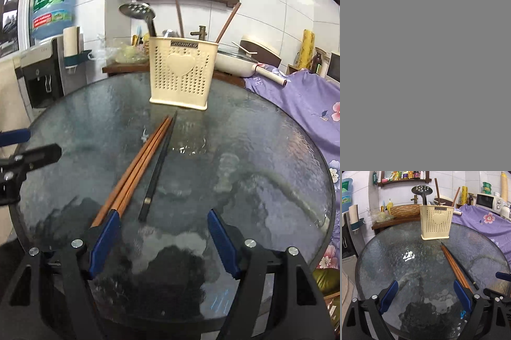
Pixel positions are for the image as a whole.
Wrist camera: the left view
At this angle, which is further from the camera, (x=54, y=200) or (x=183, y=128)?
(x=183, y=128)

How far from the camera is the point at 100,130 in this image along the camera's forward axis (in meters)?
0.267

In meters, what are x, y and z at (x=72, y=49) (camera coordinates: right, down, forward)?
(-0.482, -0.613, 0.526)

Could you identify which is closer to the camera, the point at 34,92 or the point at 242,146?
the point at 242,146

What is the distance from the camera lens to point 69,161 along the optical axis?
207mm

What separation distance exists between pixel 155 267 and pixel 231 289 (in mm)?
75

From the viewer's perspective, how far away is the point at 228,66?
67.2 centimetres

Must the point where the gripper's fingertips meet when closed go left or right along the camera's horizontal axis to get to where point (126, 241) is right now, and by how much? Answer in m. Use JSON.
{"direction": "left", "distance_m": 0.037}

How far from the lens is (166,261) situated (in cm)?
13.0

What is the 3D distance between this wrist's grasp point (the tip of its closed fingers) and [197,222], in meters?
0.050

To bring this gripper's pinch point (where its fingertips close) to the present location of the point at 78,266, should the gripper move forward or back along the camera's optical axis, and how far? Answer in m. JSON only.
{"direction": "back", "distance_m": 0.074}

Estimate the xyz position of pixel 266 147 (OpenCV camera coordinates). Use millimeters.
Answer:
(189, -43, 271)

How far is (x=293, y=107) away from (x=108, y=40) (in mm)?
1075

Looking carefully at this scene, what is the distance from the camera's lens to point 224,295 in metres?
0.107

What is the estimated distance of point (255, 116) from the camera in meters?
0.363

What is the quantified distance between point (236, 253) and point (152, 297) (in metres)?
0.089

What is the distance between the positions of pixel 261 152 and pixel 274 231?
154 millimetres

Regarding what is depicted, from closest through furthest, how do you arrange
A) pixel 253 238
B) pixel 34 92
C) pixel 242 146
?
pixel 253 238, pixel 242 146, pixel 34 92

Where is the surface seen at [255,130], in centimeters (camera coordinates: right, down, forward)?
(18.7, -8.6, 31.1)

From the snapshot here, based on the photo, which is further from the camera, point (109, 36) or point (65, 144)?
point (109, 36)

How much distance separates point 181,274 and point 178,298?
0.023 metres

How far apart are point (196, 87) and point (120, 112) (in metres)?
0.173

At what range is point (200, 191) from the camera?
0.190m

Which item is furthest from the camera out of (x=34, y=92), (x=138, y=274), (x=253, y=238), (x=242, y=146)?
(x=34, y=92)

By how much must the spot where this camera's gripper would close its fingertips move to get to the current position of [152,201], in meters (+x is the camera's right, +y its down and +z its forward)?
(-0.015, -0.001, 0.046)

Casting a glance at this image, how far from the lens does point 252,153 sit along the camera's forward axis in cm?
25.2

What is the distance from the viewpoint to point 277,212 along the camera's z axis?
0.561ft
